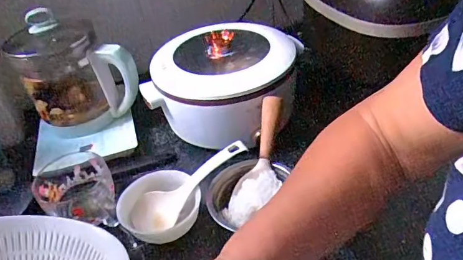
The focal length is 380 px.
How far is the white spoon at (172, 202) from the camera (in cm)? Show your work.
Opposite edges: (130, 218), (247, 149)
Real size parallel to the image plane ≈ 19.9 cm
Size in the image = sqrt((247 - 130)^2 + (218 - 149)^2) = 136 px
Distance from the camera = focal length * real size / size in the image = 380 * 19.9 / 136 = 55.6 cm
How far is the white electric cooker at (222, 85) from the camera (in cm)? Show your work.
Opposite edges: (139, 86), (295, 85)
Real size parallel to the image plane ≈ 28.8 cm
Size in the image = sqrt((295 - 139)^2 + (86 - 85)^2) = 156 px
Distance from the camera = focal length * real size / size in the image = 380 * 28.8 / 156 = 70.2 cm
